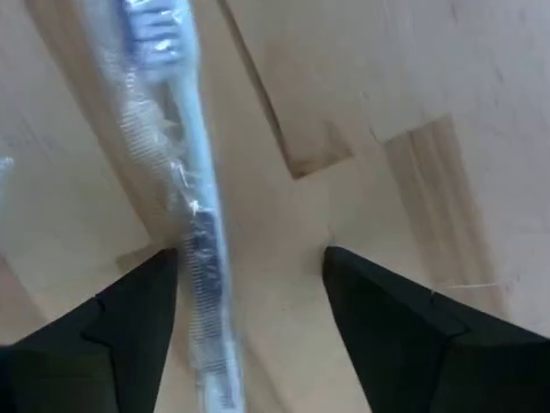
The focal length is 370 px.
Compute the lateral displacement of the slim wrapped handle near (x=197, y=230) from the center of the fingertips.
Measured sideways from the fingers, the position of the slim wrapped handle near (x=197, y=230) is 0.7 inches left.
